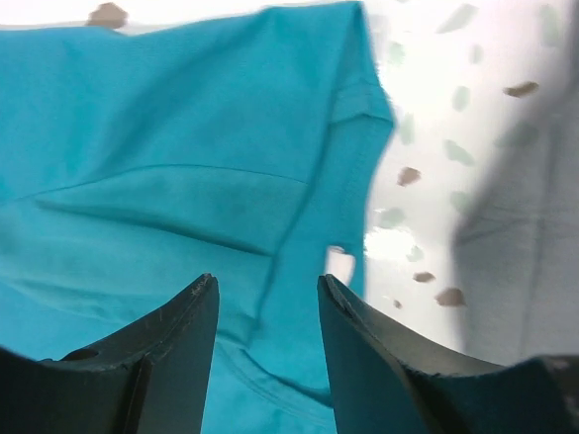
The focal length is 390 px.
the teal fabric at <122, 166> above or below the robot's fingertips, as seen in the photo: above
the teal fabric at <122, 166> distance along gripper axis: 7 cm
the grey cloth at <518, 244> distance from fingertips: 12 cm
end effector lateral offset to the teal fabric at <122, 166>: left: 7 cm
